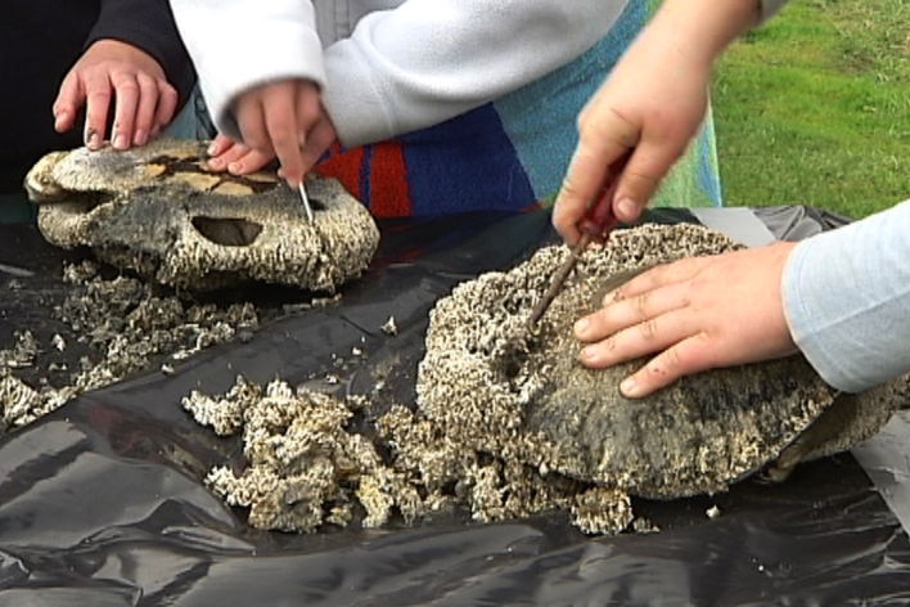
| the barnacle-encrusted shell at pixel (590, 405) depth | 1.4 meters |
